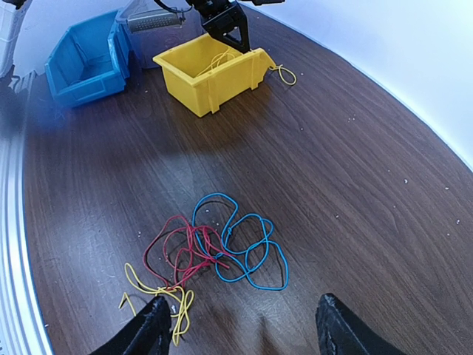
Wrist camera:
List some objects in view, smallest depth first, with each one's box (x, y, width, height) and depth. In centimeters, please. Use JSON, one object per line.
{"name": "yellow string", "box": [119, 263, 75, 83], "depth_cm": 24.5}
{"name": "red string", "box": [143, 215, 86, 74], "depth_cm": 27.1}
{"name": "blue string", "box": [192, 193, 97, 98], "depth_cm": 27.2}
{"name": "clear plastic bin", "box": [116, 0, 87, 69], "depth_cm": 42.1}
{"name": "yellow string", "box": [196, 49, 40, 27], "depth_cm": 44.0}
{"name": "yellow plastic bin", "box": [153, 34, 123, 83], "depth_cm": 44.6}
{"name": "blue plastic bin", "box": [46, 11, 86, 96], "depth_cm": 51.9}

